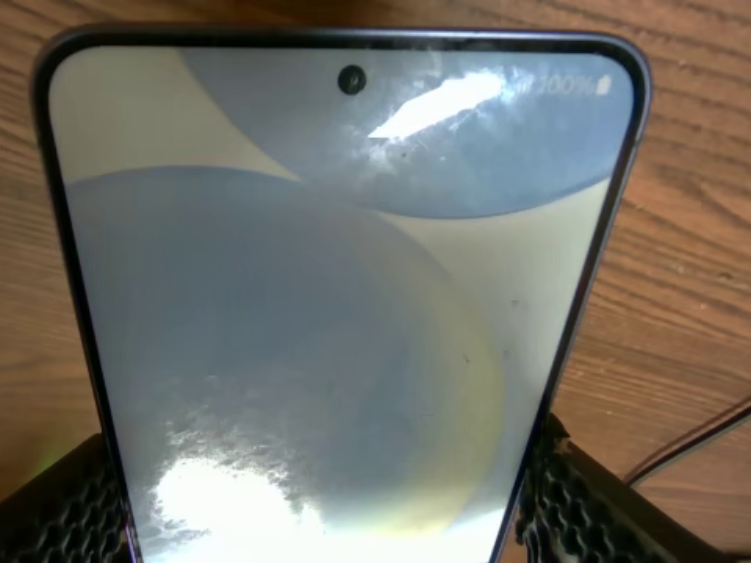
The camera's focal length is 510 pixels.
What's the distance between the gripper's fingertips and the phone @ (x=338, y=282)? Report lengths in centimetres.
4.2 cm.
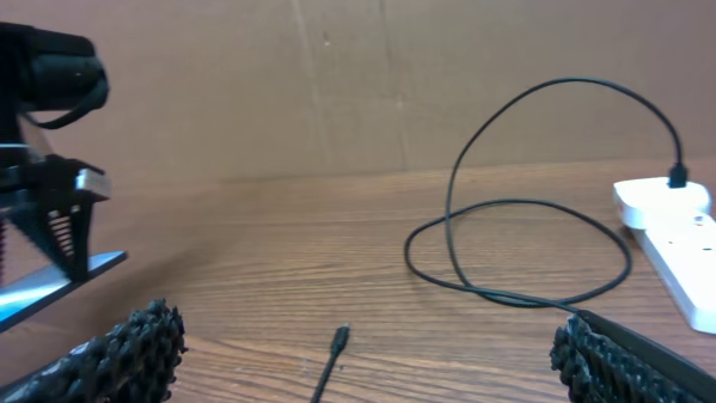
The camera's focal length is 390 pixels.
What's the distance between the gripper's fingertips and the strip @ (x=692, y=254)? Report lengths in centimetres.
34.5 cm.
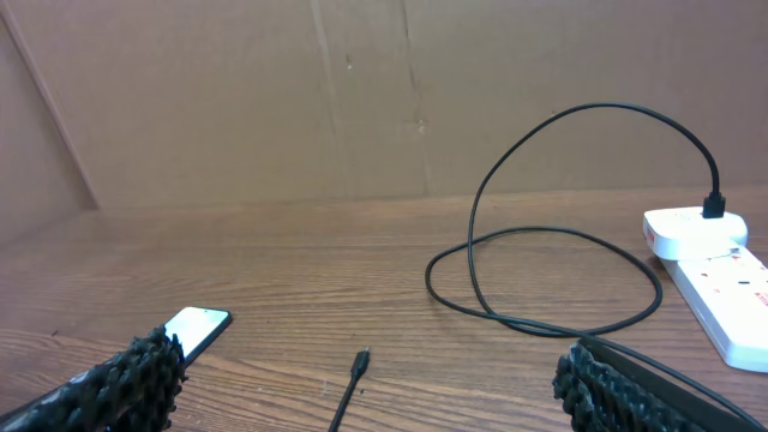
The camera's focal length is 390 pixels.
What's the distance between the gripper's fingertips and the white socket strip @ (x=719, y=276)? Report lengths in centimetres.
36.3 cm.
